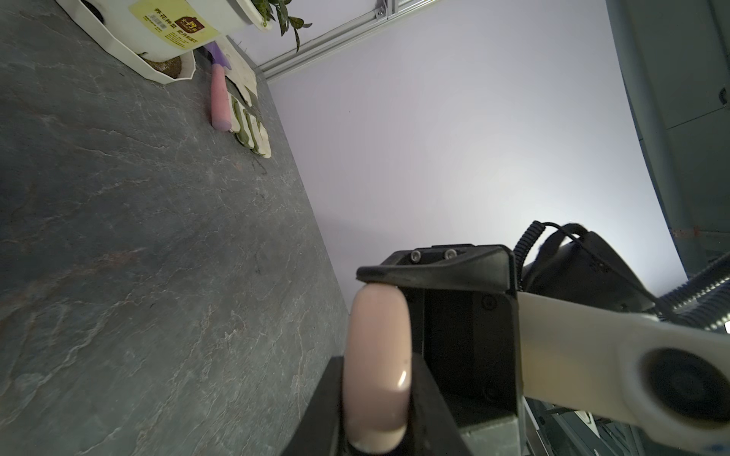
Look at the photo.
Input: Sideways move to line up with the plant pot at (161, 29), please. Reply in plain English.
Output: The lateral offset of the plant pot at (161, 29) from the gripper fingertips is 20.8 centimeters to the left.
